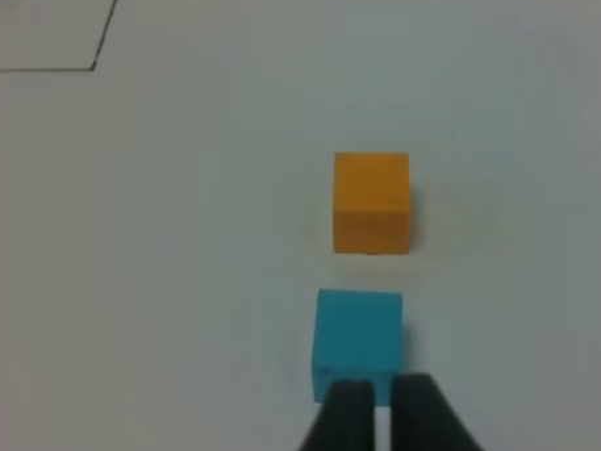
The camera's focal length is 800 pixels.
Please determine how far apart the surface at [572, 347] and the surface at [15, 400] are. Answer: About 275 mm apart.
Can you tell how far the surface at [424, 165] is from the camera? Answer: The depth is 479 mm.
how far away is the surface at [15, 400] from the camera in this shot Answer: The surface at [15, 400] sits about 398 mm away.
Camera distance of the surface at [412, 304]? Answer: It's roughly 421 mm from the lens.
